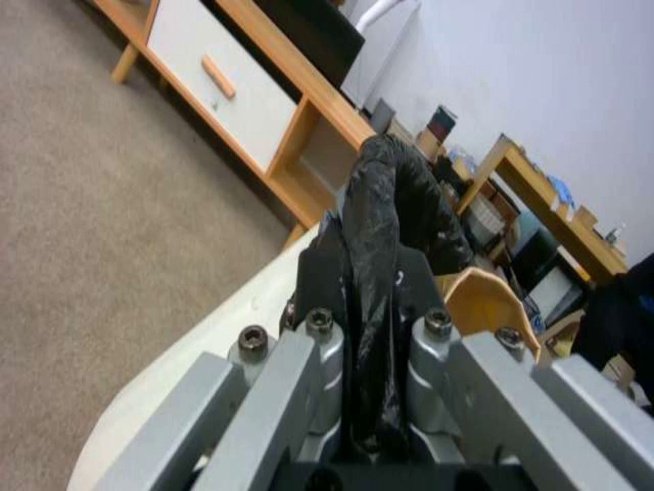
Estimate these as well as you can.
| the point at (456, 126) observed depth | 145.3 in |
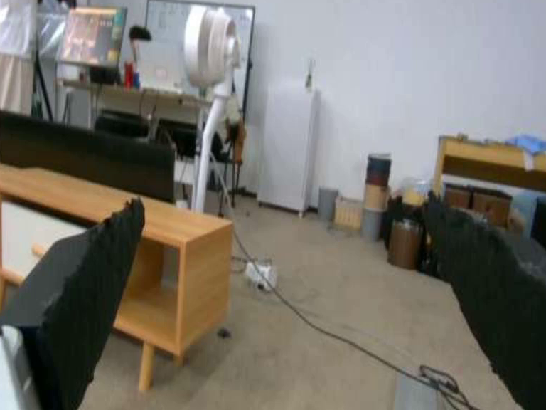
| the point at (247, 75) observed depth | 154.5 in |
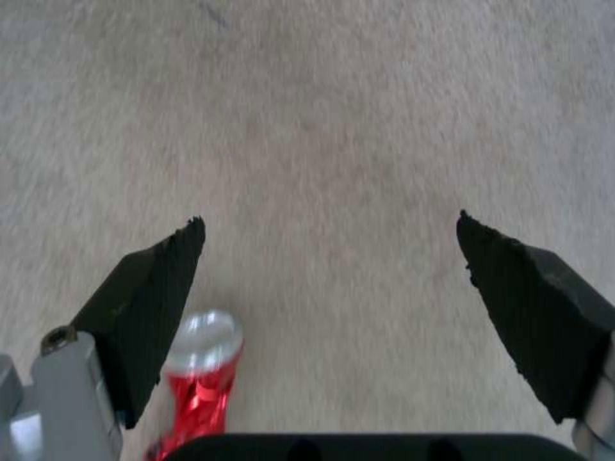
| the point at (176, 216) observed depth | 9.7 in |
